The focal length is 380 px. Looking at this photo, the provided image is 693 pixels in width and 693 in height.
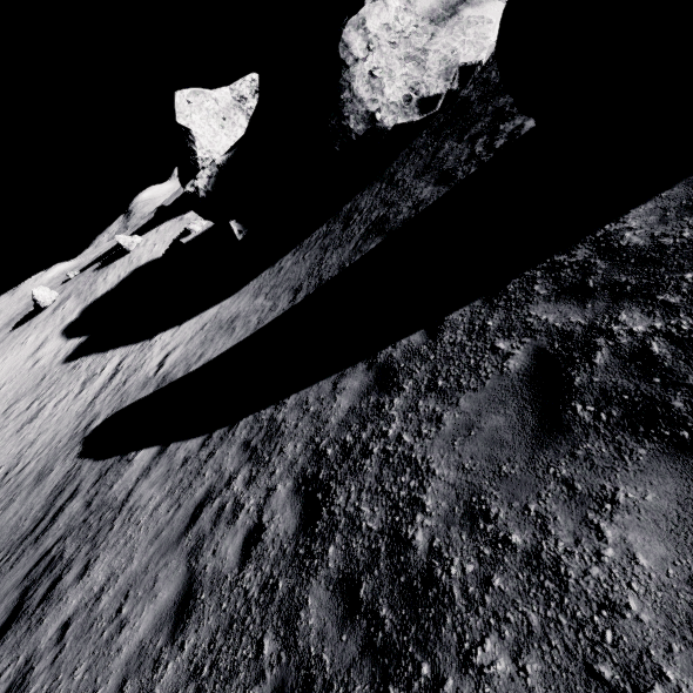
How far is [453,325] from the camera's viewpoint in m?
5.67

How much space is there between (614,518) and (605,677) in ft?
3.03

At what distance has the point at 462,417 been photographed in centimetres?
418

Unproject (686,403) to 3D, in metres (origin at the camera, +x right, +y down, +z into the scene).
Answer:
(2.51, 0.43, 2.86)

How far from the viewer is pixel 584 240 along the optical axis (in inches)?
201

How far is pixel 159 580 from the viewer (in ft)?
18.0

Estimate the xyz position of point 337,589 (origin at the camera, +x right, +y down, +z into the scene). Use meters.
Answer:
(-0.09, 2.35, 3.57)

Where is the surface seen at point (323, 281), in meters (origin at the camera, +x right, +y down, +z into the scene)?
(-0.73, -2.00, 11.64)

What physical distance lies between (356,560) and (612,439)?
2516mm

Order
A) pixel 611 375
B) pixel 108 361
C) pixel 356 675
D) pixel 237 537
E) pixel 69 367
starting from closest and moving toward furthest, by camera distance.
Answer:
pixel 356 675, pixel 611 375, pixel 237 537, pixel 108 361, pixel 69 367

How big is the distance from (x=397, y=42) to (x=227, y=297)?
1243 centimetres

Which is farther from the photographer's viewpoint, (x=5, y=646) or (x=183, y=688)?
(x=5, y=646)

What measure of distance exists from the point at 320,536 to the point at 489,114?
1288 centimetres

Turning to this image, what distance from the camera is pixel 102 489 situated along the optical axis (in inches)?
388

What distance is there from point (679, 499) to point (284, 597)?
11.7ft

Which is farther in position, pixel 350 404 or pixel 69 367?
pixel 69 367

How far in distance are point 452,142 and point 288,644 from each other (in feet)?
44.4

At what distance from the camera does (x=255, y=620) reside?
3.91m

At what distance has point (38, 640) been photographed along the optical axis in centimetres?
616

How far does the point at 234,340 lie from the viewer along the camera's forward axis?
13.2 m

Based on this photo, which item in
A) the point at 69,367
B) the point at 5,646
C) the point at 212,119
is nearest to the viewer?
the point at 5,646

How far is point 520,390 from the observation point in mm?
3933

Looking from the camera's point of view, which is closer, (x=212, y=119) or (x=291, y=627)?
(x=291, y=627)
